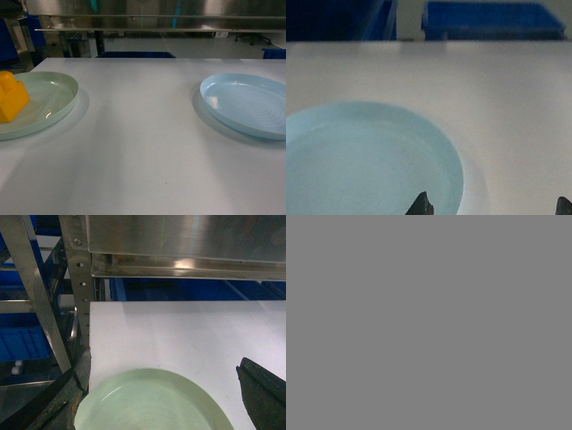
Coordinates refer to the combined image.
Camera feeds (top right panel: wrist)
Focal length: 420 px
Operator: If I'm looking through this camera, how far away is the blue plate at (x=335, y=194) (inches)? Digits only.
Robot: 12.8
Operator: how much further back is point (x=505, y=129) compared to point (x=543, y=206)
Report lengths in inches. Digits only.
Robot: 3.0
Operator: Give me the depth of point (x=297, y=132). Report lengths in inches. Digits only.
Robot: 14.7
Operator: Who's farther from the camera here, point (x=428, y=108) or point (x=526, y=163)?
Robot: point (x=428, y=108)
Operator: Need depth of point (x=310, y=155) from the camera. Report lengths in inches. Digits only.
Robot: 14.1
